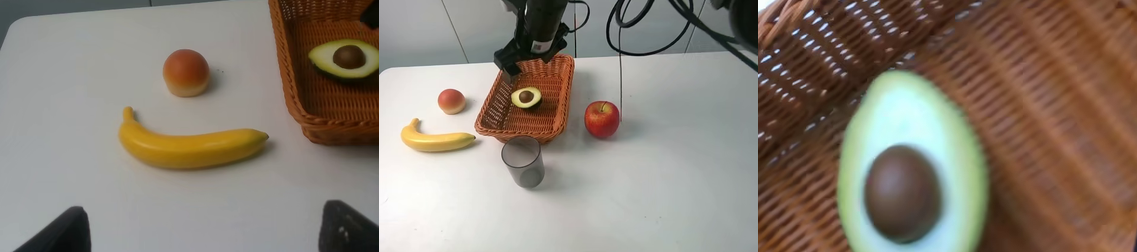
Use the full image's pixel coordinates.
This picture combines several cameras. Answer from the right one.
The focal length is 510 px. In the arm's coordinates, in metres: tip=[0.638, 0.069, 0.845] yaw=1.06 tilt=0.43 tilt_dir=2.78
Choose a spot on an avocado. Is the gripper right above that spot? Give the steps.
Avocado: at (912, 191)
Going straight down, the gripper lands at: (937, 195)
Offset right in the image ≈ -0.009 m
Offset up in the image ≈ 0.002 m
Image right, in the arm's axes = (cos(yaw), sin(yaw)) = (cos(1.06), sin(1.06)) = (0.489, 0.872)
Image up, in the arm's axes = (-sin(yaw), cos(yaw)) = (-0.872, 0.489)
Move = offset right × image right + offset up × image up = -0.009 × (0.489, 0.872) + 0.002 × (-0.872, 0.489) = (-0.006, -0.007) m
New position = tip + move = (0.638, 0.069) + (-0.006, -0.007) = (0.632, 0.062) m
Distance to move = √((-0.006)² + (-0.007)²) = 0.009 m
Lined up (within 0.02 m)? 0.009 < 0.02, so yes
